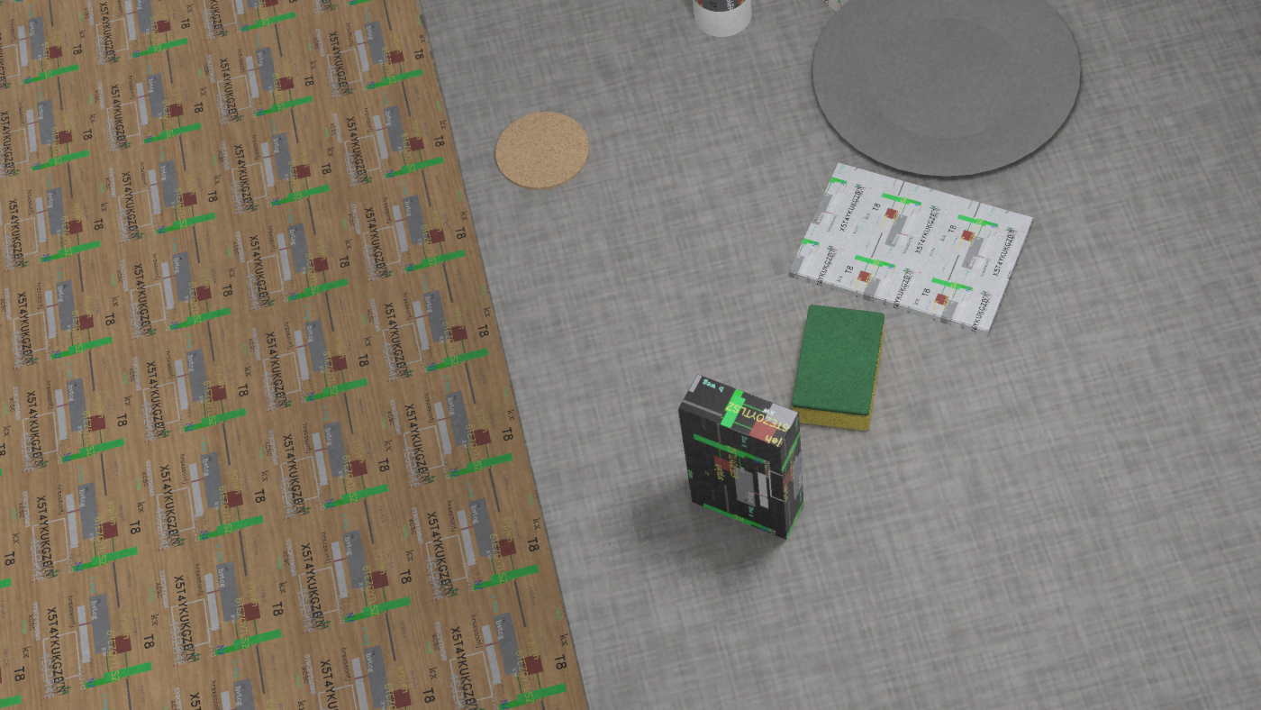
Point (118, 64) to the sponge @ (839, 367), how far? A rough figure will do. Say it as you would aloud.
One hundred sixty-nine centimetres.
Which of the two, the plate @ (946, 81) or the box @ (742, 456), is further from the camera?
The plate.
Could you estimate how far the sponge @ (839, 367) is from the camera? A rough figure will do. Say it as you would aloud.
One hundred ninety-five centimetres.
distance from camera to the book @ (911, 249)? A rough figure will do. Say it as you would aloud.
Two hundred four centimetres.
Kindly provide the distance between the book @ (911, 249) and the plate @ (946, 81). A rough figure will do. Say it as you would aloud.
Twenty-one centimetres.
